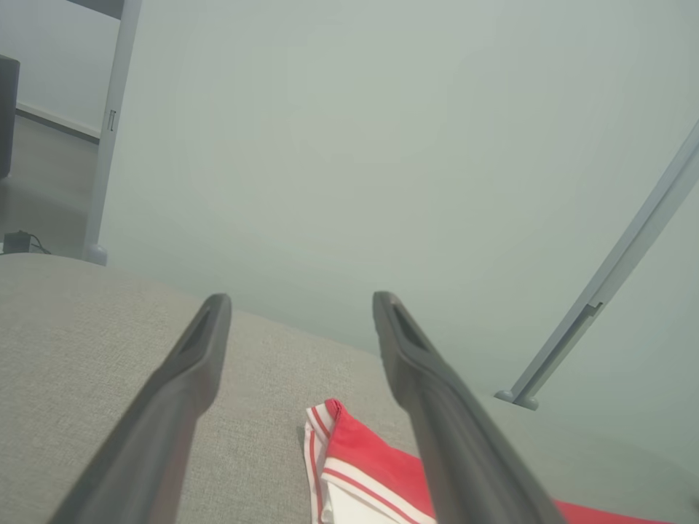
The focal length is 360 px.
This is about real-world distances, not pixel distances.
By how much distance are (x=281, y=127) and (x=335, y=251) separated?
0.808ft

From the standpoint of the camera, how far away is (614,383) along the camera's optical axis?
866 millimetres

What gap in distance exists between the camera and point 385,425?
1.092 feet

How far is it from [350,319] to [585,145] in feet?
1.75

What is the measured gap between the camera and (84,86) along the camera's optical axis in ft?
7.33

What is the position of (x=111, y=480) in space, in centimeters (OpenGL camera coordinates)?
(-3.6, -3.3, -4.8)

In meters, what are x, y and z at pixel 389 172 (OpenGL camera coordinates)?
(0.071, 0.160, -0.665)

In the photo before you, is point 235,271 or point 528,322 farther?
point 528,322

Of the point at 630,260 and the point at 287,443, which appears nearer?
the point at 287,443

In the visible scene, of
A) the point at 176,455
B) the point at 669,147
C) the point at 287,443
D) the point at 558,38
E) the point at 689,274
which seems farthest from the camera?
the point at 689,274

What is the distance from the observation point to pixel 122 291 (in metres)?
0.37

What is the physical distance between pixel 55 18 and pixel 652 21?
3056mm

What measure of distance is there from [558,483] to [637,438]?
2.615 ft

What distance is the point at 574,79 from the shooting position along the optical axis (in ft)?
2.09

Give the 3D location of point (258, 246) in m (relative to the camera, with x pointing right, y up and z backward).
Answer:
(-0.178, 0.030, -0.689)

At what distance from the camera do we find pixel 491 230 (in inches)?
28.23

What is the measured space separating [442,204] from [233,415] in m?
0.55

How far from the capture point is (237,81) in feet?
1.95

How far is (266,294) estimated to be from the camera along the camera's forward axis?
0.72 m

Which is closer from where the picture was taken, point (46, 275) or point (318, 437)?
point (318, 437)

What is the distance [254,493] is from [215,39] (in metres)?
0.65

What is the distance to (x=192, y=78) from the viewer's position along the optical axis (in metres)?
0.59

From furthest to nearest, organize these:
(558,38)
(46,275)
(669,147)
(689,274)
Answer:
(689,274)
(669,147)
(558,38)
(46,275)
